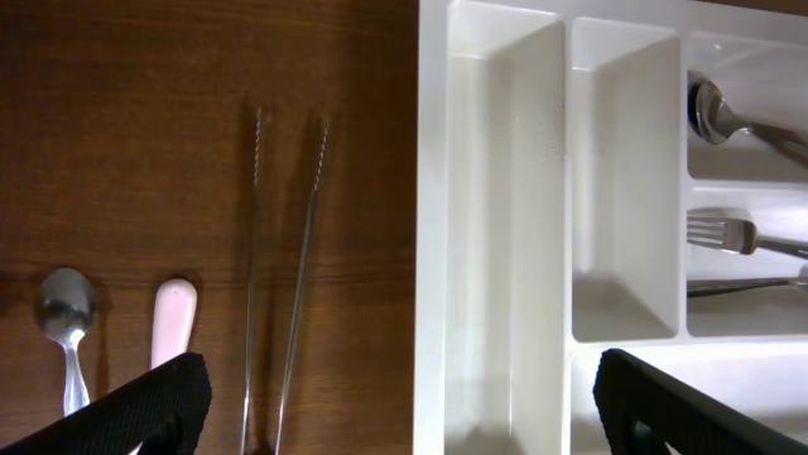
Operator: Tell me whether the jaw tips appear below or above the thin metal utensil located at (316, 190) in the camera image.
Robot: below
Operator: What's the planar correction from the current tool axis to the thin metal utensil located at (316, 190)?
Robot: left: 0.056 m, then down: 0.021 m
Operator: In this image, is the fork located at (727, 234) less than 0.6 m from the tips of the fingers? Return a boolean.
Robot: true
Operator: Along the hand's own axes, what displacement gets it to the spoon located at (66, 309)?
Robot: left: 0.191 m, then down: 0.069 m, then forward: 0.115 m
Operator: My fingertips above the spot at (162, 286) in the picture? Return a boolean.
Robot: false
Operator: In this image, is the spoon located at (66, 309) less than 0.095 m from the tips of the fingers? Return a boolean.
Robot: false
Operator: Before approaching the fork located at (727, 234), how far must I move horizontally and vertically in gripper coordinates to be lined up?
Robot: right: 0.240 m, then down: 0.064 m
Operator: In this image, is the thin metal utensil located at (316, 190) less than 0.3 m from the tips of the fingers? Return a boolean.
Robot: true
